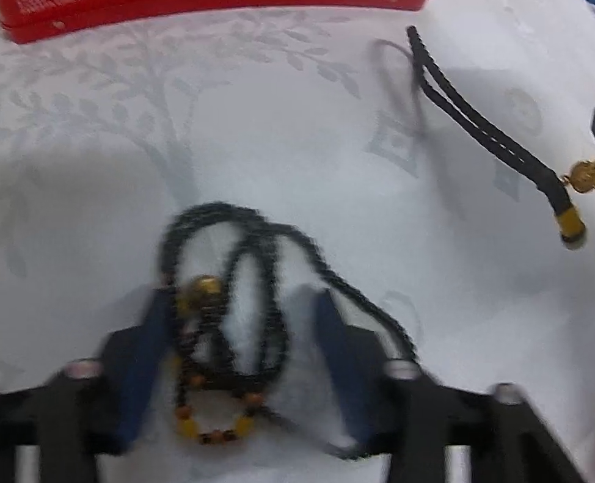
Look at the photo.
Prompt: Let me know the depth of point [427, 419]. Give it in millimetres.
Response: Approx. 69 millimetres

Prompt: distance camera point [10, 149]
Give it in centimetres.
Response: Approx. 11.8 centimetres

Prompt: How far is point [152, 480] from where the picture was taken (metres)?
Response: Approx. 0.100 metres

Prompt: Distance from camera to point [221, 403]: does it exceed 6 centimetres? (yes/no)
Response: Yes

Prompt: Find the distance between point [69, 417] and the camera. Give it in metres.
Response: Approx. 0.059 metres

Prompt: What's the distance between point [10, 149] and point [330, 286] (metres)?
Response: Approx. 0.140 metres

